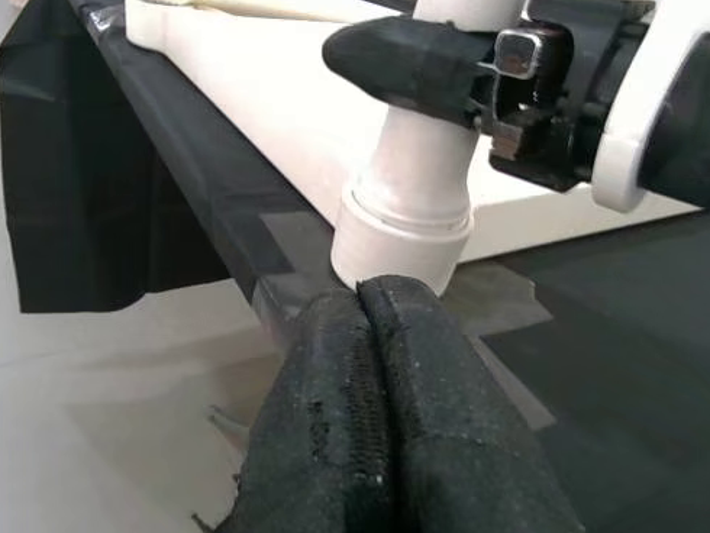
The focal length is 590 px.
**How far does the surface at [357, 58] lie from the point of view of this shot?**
about 200 millimeters

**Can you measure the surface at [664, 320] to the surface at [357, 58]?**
about 207 millimeters

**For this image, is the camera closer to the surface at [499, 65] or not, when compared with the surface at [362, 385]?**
nope

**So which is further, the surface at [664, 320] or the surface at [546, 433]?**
the surface at [664, 320]

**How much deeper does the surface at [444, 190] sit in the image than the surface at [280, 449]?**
about 158 millimeters

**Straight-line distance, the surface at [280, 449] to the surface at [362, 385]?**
about 12 millimeters

